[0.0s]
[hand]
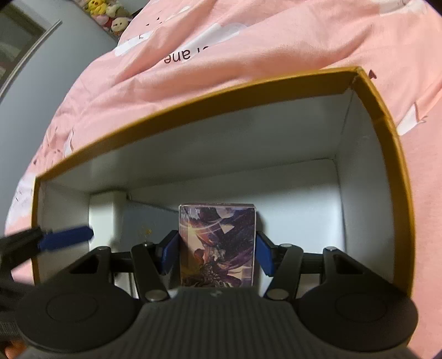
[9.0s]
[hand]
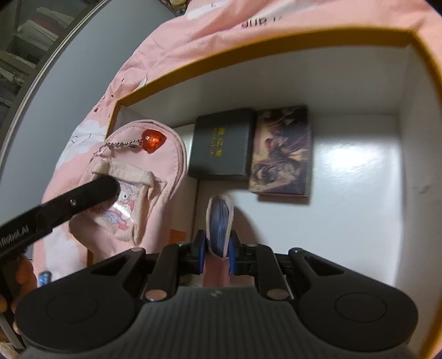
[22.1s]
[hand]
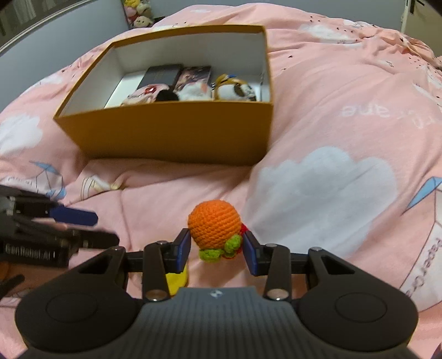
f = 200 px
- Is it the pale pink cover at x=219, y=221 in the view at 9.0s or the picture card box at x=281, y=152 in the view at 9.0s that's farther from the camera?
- That would be the picture card box.
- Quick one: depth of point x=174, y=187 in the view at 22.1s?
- Somewhere near 9.9 in.
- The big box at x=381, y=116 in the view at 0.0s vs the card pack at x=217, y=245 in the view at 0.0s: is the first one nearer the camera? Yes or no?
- Yes
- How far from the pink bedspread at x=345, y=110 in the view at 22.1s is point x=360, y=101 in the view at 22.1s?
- About 0.9 in.
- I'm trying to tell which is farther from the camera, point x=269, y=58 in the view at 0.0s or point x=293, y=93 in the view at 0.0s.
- Point x=269, y=58 in the view at 0.0s is farther.
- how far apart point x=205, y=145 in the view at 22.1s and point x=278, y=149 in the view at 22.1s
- My estimate is 3.7 in.
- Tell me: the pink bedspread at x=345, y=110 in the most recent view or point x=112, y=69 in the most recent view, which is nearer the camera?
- The pink bedspread at x=345, y=110 in the most recent view, it seems.
